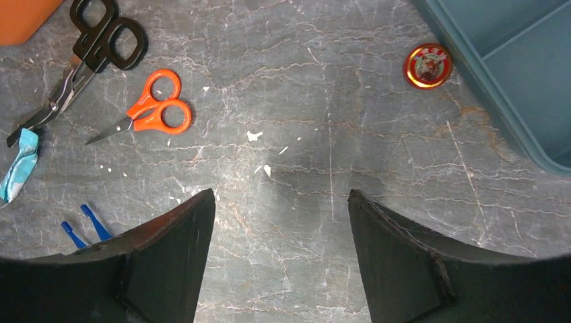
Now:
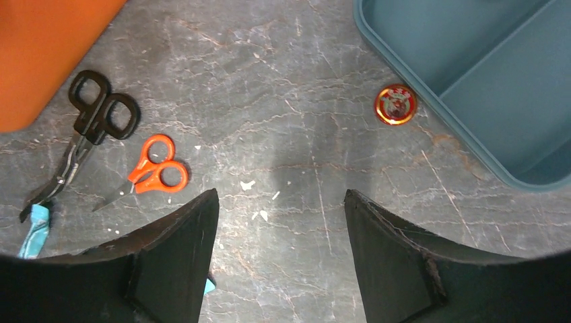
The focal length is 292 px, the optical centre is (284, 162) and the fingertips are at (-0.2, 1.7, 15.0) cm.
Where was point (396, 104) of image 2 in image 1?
[429, 65]
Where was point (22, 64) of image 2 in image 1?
out of view
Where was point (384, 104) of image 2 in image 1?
[416, 64]
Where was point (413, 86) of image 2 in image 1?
[455, 43]
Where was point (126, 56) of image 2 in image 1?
out of view
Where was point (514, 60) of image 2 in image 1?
out of view
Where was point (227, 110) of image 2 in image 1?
[242, 51]
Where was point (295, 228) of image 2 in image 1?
[298, 188]
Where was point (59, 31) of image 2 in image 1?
out of view
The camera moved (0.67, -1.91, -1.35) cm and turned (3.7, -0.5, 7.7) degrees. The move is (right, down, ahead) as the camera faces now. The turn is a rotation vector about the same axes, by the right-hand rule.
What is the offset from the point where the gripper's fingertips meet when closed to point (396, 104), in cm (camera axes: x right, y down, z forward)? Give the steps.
Same point in image 1: (429, 65)
Lens distortion: small
Without the rotation = (429, 65) rotated by (-3.7, 0.5, -7.7) degrees = (416, 67)
Shift in y = 67 - 104 = -37 px
Pixels from centre = 67 - 162 = -95 px
Depth = (focal length · move down - pixels from centre · move ahead) / shift = (292 · (-1.91) - (-95) · (-1.35)) / (-37) = (-557.72 - 128.25) / (-37) = -685.97 / (-37) = 18.5 cm
Right of the camera = (x - centre x) · depth / focal length = (396 - 284) · 18.5 / 292 = 7.1 cm
Down from the camera = (y - centre y) · depth / focal length = (104 - 162) · 18.5 / 292 = -3.7 cm
From the fingertips = (right, down, depth) - fingertips = (7.1, -3.7, 18.5) - (-0.2, 1.7, 15.0) = (7.3, -5.4, 3.5) cm
Between the fingers? no
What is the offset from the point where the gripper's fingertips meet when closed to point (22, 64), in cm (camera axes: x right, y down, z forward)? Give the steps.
Same point in image 1: out of view, so can't triangulate
Estimated depth ≈ 18.8 cm
Right of the camera ≈ -17.0 cm
Down from the camera ≈ -6.4 cm
From the fingertips = (right, down, depth) - fingertips = (-17.0, -6.4, 18.8) - (-0.2, 1.7, 15.0) = (-16.8, -8.1, 3.8) cm
Between the fingers? no
